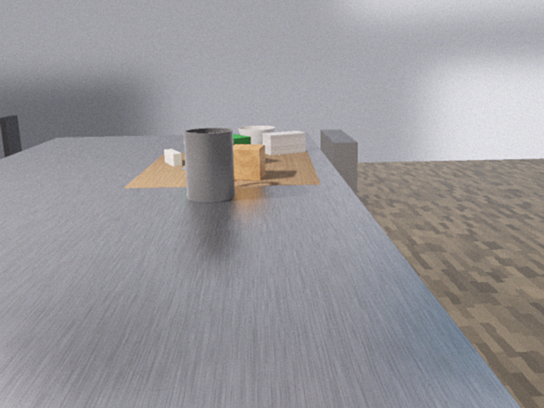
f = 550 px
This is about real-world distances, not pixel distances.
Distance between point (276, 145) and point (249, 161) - 26.8 cm
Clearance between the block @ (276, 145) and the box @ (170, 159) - 20.3 cm
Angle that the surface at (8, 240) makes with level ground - 0 degrees
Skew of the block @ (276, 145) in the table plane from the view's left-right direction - 26 degrees
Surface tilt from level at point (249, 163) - 90 degrees
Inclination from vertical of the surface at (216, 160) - 0 degrees
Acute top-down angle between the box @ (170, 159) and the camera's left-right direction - 63 degrees
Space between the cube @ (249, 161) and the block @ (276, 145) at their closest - 20.6 cm
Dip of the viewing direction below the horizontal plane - 14 degrees
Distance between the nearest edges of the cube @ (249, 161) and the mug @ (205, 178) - 4.4 cm
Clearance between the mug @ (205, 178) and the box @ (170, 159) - 21.0 cm
